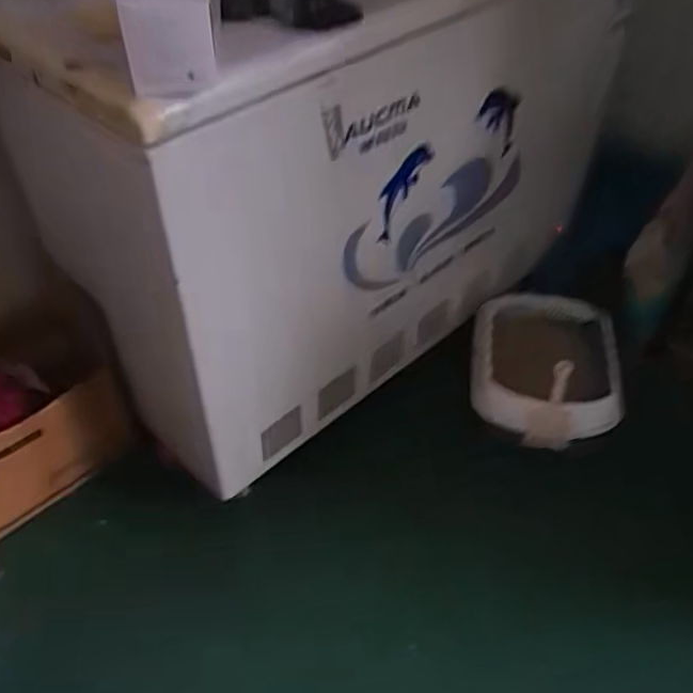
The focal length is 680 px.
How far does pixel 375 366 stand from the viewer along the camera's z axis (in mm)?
1534

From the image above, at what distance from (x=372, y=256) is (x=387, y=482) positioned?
482mm

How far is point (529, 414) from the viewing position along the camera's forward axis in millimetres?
1497

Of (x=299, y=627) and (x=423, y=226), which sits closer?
(x=299, y=627)

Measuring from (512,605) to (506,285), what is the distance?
2.842ft

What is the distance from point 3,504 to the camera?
4.277 feet

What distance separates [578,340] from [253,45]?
3.317ft

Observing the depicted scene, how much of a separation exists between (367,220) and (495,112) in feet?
1.334

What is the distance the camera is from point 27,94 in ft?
3.603

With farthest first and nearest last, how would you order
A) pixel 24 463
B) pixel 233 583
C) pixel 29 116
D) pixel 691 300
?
pixel 691 300, pixel 233 583, pixel 24 463, pixel 29 116

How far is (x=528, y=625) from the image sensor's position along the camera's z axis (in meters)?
1.304

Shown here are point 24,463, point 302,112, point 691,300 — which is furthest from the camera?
point 691,300

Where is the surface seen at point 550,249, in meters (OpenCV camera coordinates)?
(0.585, -0.277, 1.993)

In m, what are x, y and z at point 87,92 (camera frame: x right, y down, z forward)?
(-0.329, -0.320, 0.866)

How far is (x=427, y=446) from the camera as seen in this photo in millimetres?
1513

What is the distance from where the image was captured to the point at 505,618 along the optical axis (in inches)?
51.55

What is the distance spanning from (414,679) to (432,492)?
383mm

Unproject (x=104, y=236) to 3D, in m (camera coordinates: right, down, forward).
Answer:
(-0.431, -0.194, 1.207)

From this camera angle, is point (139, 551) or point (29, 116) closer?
point (29, 116)

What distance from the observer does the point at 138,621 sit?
4.317 ft

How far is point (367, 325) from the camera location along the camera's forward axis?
4.850 ft

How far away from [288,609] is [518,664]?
0.448 m
